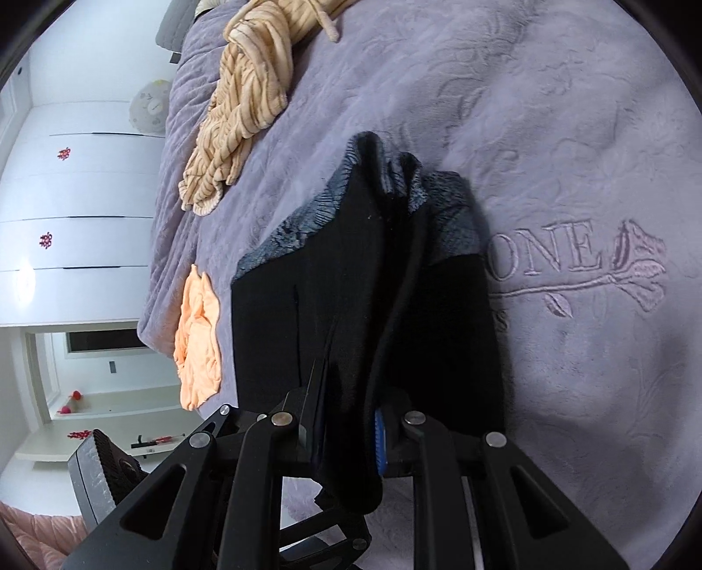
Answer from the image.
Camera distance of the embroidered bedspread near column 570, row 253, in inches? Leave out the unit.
4.2
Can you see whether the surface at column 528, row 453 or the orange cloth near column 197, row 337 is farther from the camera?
orange cloth near column 197, row 337
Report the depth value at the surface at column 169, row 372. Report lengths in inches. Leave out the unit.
126.7
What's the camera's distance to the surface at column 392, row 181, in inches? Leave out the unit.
5.4
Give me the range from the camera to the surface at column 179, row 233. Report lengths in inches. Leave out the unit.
28.7
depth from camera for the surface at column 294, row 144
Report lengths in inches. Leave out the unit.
11.5
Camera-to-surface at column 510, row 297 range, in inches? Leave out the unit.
5.4
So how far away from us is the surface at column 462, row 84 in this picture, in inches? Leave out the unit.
5.0
